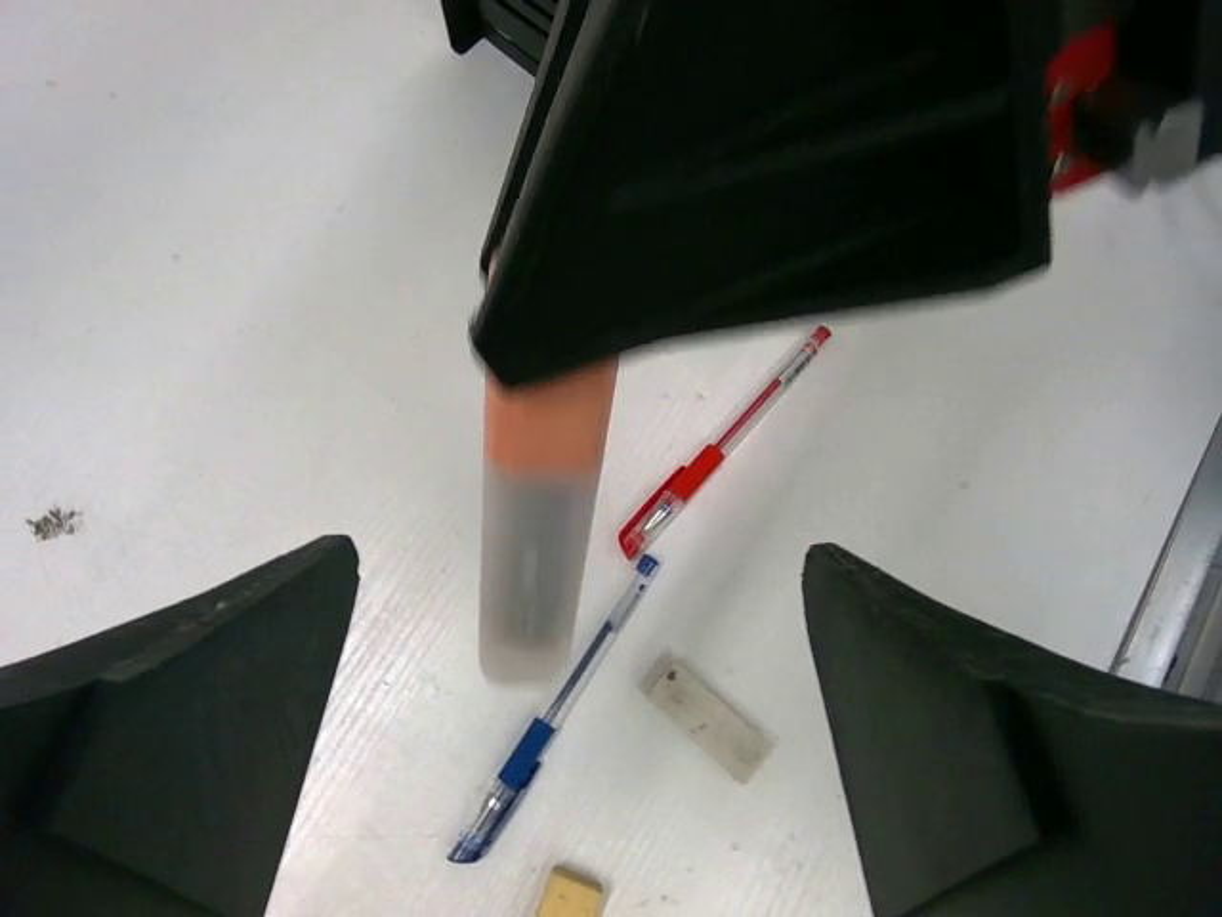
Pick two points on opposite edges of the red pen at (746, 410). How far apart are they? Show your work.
True size ≈ 14.7 cm
Opposite edges: (623, 551), (820, 327)
Apparent size = √((820 - 623)² + (551 - 327)²) = 298 px
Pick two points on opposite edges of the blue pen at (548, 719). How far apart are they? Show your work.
True size ≈ 14.6 cm
Opposite edges: (463, 862), (648, 556)
Apparent size = √((648 - 463)² + (862 - 556)²) = 358 px
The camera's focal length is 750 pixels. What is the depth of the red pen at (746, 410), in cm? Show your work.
Distance from the camera = focal length · true size / apparent size = 750 · 14.7 / 298 = 37.0 cm
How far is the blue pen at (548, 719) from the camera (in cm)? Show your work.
Distance from the camera = focal length · true size / apparent size = 750 · 14.6 / 358 = 30.6 cm
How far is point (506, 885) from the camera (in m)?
0.30
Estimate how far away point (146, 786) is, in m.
0.08
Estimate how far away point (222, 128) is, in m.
0.39
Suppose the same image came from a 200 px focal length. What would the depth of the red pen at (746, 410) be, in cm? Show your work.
Distance from the camera = focal length · true size / apparent size = 200 · 14.7 / 298 = 9.9 cm
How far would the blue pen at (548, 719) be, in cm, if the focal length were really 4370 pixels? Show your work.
Distance from the camera = focal length · true size / apparent size = 4370 · 14.6 / 358 = 178.2 cm
